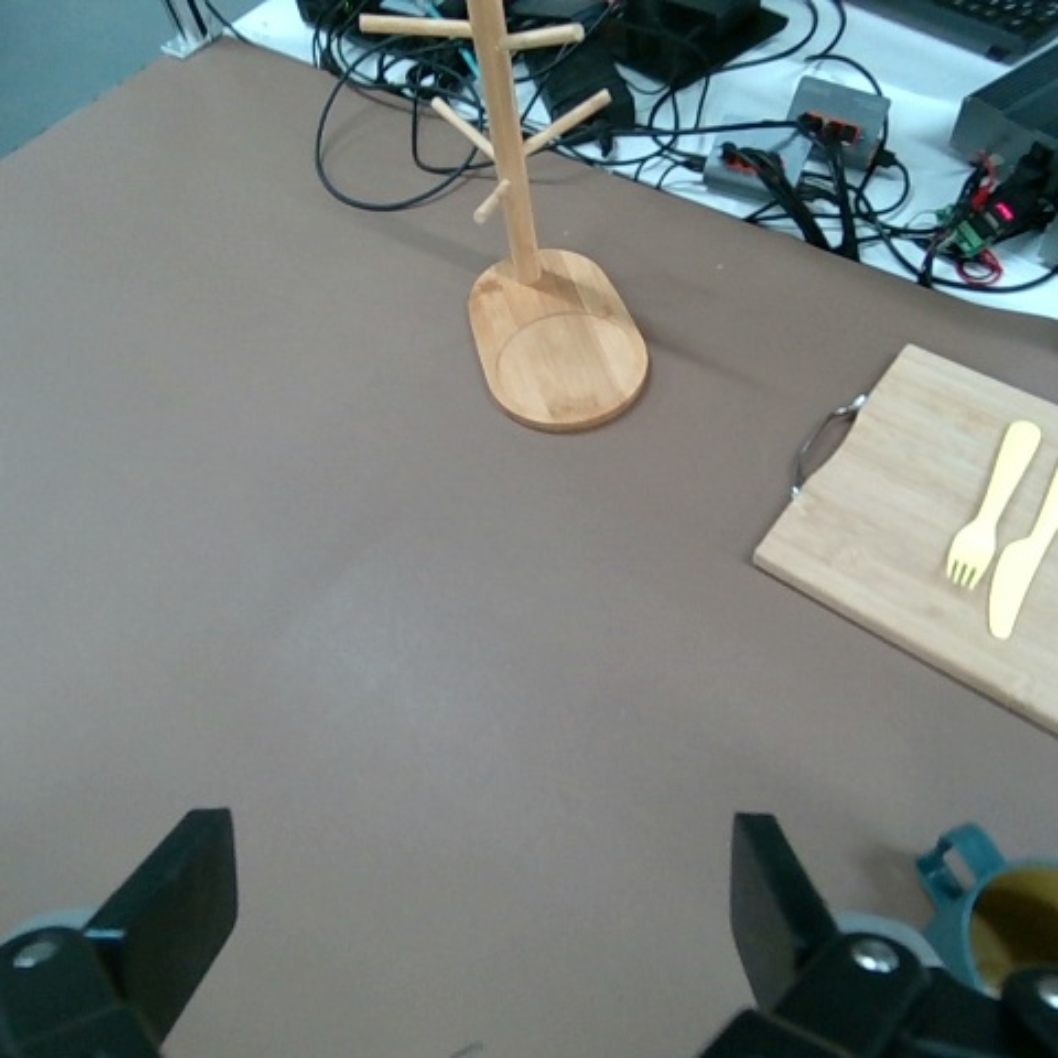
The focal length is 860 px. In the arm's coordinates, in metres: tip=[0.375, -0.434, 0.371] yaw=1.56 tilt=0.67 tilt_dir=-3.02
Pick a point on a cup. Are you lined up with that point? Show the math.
Cup: pixel (1026, 913)
Going straight down, the gripper lands at: (593, 1009)
Error right in the picture ≈ 0.233 m
Error up in the picture ≈ 0.037 m
Picture right, in the arm's axes = (cos(yaw), sin(yaw)) = (cos(1.56), sin(1.56)) = (0.011, 1.000)
Picture up, in the arm's axes = (-sin(yaw), cos(yaw)) = (-1.000, 0.011)
Move = error right × picture right + error up × picture up = 0.233 × (0.011, 1.000) + 0.037 × (-1.000, 0.011) = (-0.034, 0.233) m
New position = tip + move = (0.375, -0.434) + (-0.034, 0.233) = (0.341, -0.201) m
Distance to move = √((-0.034)² + 0.233²) = 0.235 m
Lined up (within 0.02 m)? 0.235 ≥ 0.02, so no
